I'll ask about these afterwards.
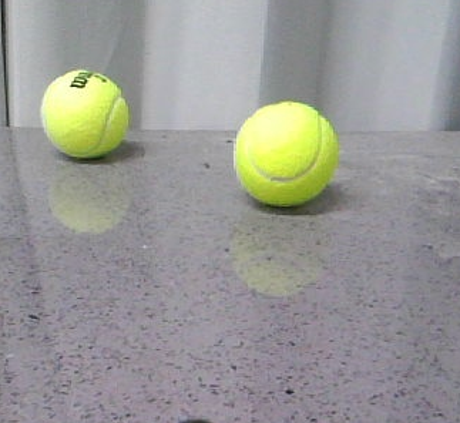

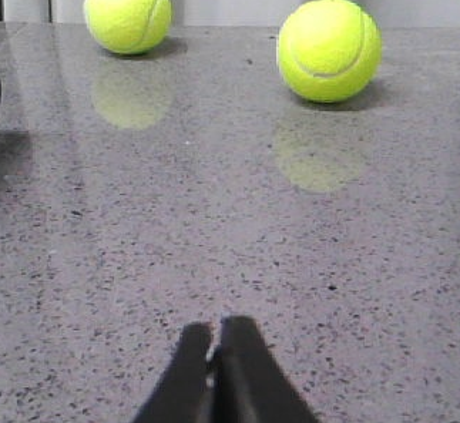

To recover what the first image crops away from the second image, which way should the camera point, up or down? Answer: Down
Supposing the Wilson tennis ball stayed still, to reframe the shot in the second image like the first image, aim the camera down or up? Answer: Up
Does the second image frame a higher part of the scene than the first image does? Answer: No
